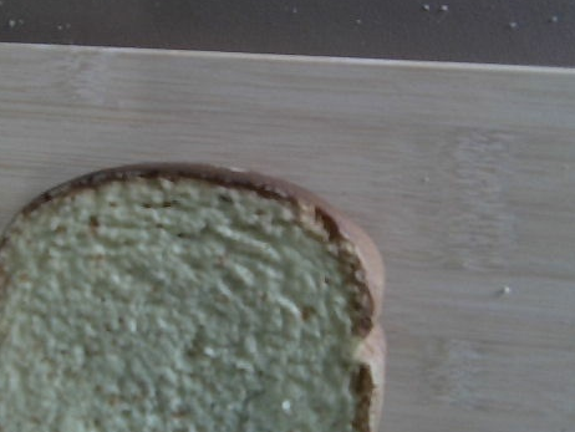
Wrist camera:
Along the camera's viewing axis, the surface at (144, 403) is 0.145 m out.
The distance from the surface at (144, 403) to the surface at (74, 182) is 0.059 m.
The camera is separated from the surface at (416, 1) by 0.171 m.
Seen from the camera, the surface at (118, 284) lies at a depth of 0.141 m.
